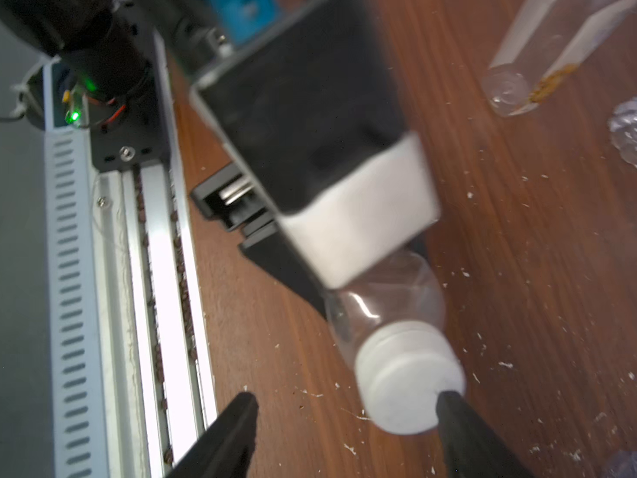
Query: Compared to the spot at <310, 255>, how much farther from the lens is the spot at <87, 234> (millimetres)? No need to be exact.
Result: 228
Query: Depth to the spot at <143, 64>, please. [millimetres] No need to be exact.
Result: 319
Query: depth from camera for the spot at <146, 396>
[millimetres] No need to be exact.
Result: 258
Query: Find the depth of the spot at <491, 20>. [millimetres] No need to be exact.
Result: 374
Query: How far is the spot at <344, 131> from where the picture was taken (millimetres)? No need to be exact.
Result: 55
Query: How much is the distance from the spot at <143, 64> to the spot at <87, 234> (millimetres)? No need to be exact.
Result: 174
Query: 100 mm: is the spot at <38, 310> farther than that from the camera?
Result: yes
